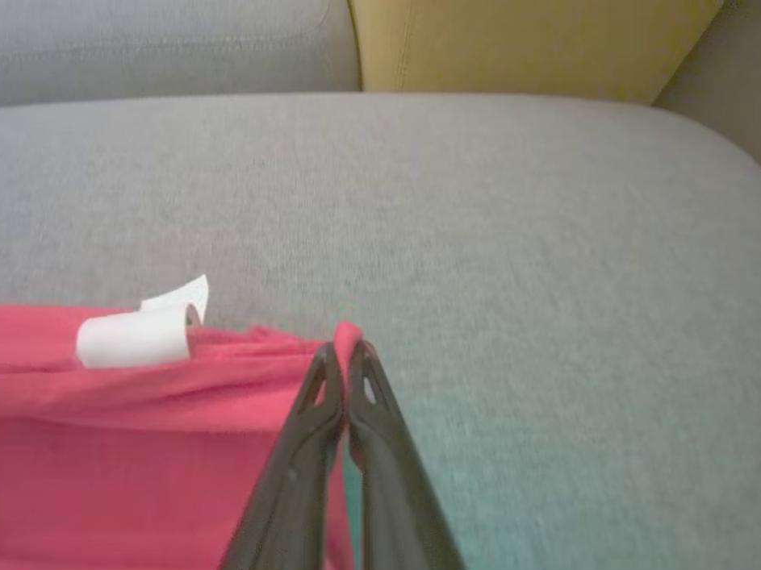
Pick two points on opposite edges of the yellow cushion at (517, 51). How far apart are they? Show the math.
True span ≈ 31.1 cm
Endpoints: (360, 51), (687, 51)
Apparent span = 687 − 360 = 327 px
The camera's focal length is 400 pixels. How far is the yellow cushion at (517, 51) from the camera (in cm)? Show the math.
Depth = focal length × true span ÷ apparent span = 400 × 31.1 ÷ 327 = 38.0 cm
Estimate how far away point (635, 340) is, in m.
0.18
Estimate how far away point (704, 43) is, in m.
0.35
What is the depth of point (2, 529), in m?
0.13
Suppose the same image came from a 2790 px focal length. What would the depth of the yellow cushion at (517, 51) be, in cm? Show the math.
Depth = focal length × true span ÷ apparent span = 2790 × 31.1 ÷ 327 = 265.3 cm
